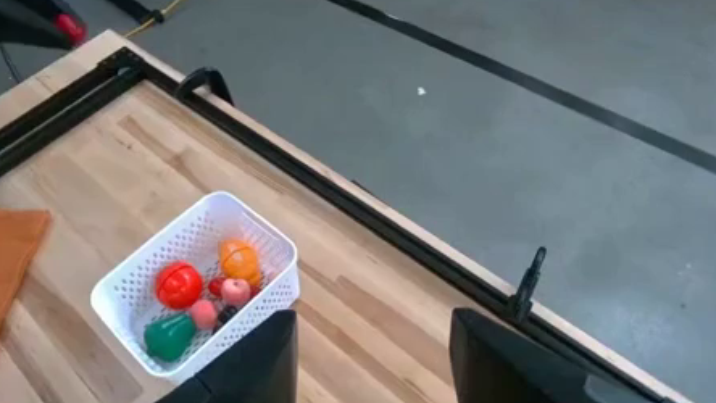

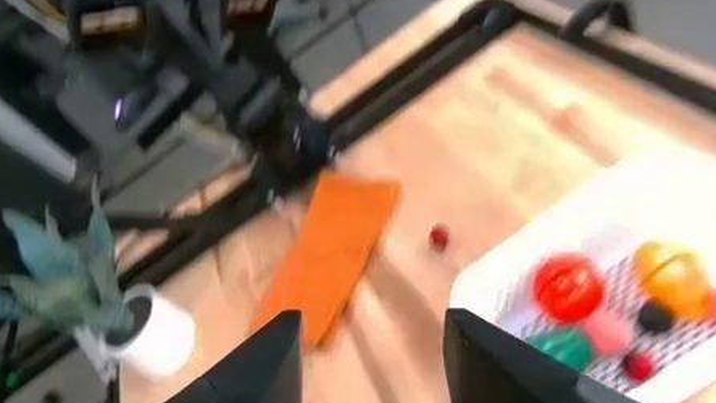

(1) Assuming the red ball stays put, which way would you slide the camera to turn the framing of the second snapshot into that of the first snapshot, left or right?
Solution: right
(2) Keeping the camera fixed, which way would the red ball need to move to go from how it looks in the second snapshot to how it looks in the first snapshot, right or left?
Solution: left
